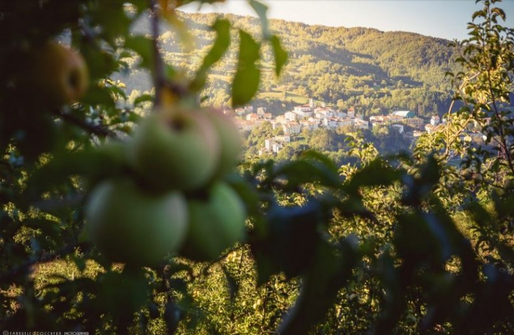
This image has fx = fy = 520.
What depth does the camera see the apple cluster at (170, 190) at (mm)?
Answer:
373 mm
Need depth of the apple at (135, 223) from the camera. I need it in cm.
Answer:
37.0 cm
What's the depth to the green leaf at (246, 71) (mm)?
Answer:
432 mm
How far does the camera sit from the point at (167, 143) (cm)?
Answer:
35.7 cm
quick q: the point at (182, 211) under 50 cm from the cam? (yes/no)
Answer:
Yes
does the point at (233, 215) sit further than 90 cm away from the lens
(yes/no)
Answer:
No
